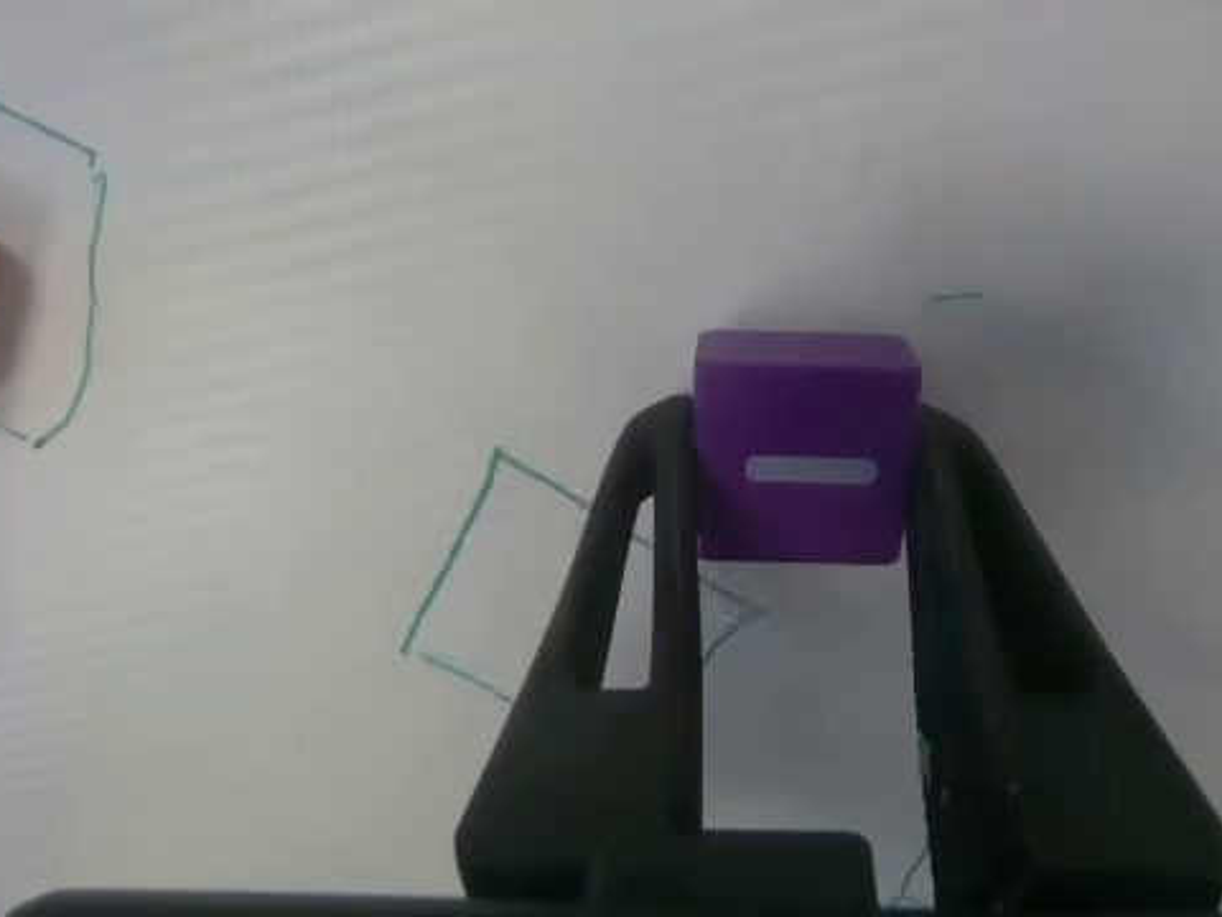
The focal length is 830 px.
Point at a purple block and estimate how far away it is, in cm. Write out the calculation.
Location: (803, 396)
Edges: (802, 562), (809, 336)
Span in pixels = √((809 − 802)² + (562 − 336)²) = 226 px
Real span ≈ 3.2 cm
Depth = focal length × real span ÷ span in pixels = 830 × 3.2 ÷ 226 = 11.8 cm
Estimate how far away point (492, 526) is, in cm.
13.9
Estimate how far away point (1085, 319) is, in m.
0.124
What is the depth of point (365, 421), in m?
0.131
